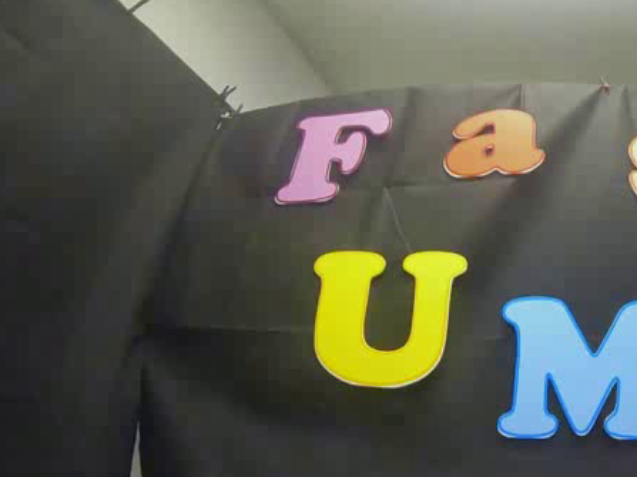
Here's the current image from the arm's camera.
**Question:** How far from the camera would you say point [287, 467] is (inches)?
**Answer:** approximately 37.5 in

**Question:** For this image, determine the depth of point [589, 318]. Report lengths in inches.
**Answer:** approximately 31.2 in

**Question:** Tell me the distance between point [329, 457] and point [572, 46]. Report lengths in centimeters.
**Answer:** approximately 223.6 cm

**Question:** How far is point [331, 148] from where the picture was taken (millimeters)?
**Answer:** approximately 1293 mm

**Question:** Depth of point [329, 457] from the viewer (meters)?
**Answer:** approximately 0.919 m

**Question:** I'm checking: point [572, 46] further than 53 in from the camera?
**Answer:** yes

